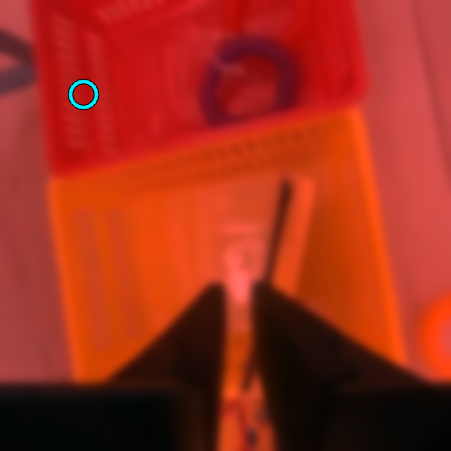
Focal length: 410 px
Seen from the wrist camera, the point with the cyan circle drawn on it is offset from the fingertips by 0.08 meters left.
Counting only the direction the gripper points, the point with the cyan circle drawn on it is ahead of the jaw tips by 0.15 meters.
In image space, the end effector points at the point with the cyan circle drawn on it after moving up.
